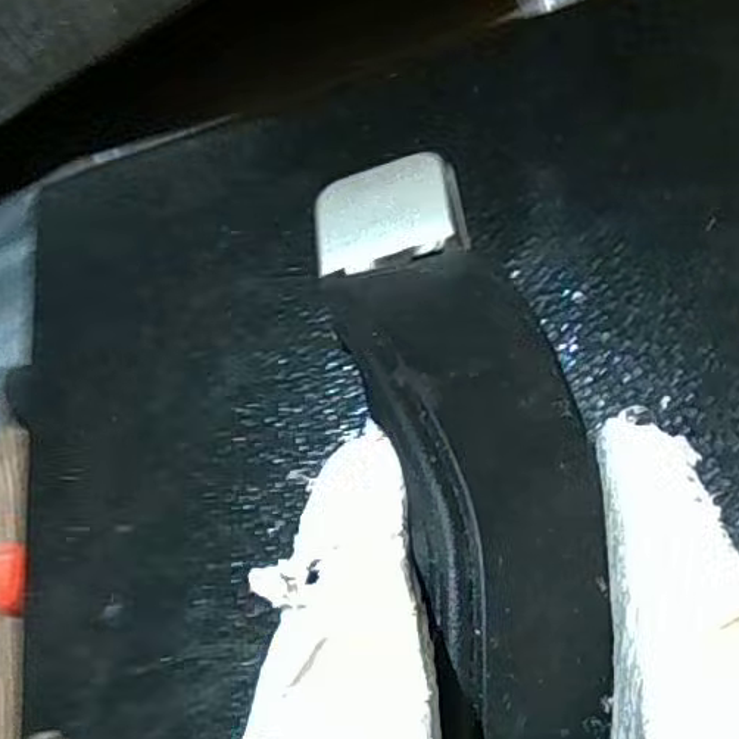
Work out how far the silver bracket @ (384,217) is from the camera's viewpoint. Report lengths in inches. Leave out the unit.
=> 5.5
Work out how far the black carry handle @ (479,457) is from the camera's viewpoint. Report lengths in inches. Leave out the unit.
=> 4.6
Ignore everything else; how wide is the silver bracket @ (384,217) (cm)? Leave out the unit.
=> 2.2
